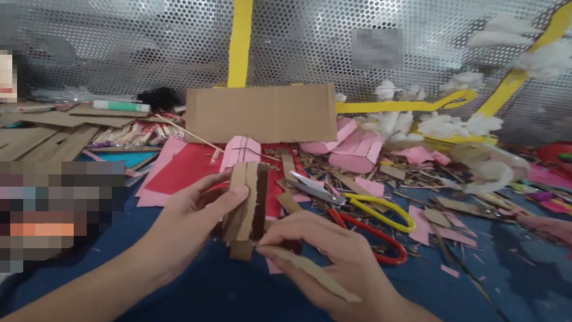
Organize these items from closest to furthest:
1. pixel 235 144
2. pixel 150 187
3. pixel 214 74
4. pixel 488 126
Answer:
pixel 150 187, pixel 235 144, pixel 214 74, pixel 488 126

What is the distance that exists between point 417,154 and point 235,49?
0.484m

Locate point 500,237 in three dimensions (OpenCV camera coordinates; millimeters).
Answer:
(331, 155, 421)

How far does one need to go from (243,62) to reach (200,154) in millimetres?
264

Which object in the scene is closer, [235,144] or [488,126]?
[235,144]

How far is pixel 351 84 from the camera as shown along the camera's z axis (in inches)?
21.09

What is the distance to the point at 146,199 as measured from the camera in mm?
297

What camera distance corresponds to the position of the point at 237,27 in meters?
0.355

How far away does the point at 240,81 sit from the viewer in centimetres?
43.3

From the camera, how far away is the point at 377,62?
1.618ft

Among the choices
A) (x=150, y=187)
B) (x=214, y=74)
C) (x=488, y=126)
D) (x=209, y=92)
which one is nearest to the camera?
(x=150, y=187)

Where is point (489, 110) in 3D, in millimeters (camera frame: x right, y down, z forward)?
(472, -164, 569)

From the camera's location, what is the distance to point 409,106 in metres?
0.564

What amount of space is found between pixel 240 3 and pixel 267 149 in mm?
364

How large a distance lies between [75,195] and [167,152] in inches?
6.17

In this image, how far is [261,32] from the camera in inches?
16.45

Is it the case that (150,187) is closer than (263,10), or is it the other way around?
(150,187)

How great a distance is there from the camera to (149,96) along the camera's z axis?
1.574 ft

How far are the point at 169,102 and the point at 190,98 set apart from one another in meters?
0.133

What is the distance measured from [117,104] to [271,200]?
447 millimetres

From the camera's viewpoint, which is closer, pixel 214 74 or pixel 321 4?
pixel 321 4

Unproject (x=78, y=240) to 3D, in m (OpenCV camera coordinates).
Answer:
(-0.253, 0.129, 0.245)

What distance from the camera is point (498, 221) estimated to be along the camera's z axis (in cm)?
45.0
